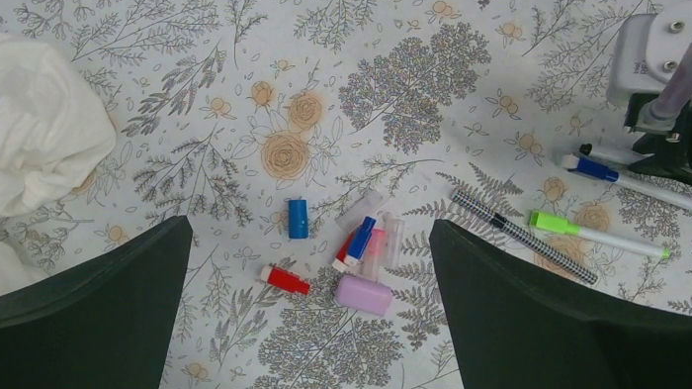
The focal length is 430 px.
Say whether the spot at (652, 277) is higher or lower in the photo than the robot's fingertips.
Lower

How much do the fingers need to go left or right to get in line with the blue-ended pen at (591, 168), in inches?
9 in right

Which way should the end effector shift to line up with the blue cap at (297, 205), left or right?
Left

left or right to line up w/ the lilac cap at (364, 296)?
Right

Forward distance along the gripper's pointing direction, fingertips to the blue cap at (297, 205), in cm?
12 cm

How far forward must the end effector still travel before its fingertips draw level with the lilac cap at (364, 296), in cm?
6 cm

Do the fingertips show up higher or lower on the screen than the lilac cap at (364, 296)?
Higher

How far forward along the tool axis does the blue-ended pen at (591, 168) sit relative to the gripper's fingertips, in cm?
13 cm

